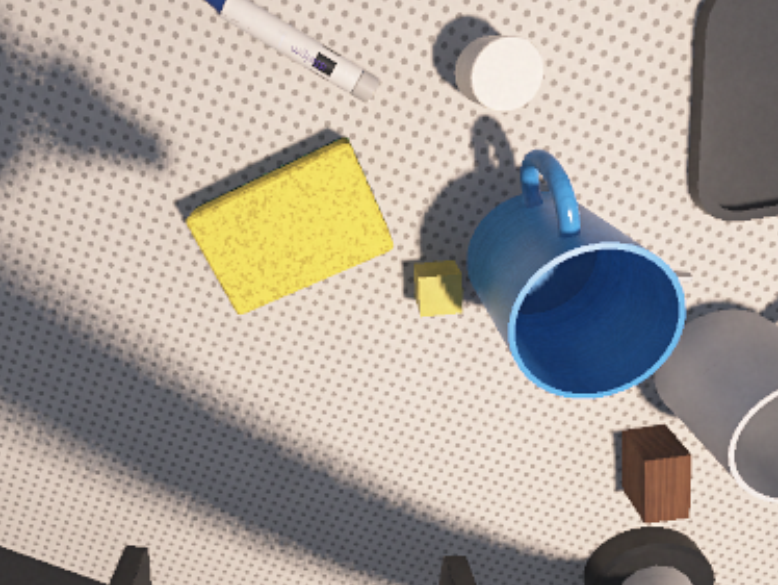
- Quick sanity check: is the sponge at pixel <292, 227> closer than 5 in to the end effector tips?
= No
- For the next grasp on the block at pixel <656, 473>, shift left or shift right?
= right
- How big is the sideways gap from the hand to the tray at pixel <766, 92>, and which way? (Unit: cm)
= 25.7 to the right
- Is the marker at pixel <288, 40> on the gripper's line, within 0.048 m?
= No
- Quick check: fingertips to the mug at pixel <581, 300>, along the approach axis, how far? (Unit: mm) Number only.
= 258
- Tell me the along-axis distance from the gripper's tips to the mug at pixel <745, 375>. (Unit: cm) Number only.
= 20.4
